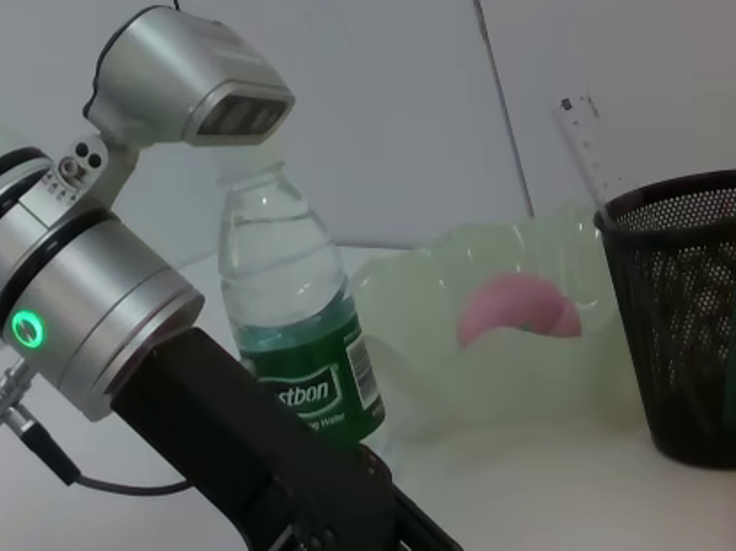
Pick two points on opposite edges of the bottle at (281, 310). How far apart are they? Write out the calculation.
Real size ≈ 5.6 cm
Edges: (230, 326), (348, 291)
Apparent size = √((348 − 230)² + (326 − 291)²) = 123 px
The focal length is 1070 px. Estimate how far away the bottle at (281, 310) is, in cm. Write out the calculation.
Distance = focal length × real size / apparent size = 1070 × 5.6 / 123 = 48.7 cm
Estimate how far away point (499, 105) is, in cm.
78.3
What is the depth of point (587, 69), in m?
0.710
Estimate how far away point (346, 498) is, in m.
0.345
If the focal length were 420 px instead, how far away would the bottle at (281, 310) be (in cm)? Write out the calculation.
Distance = focal length × real size / apparent size = 420 × 5.6 / 123 = 19.1 cm
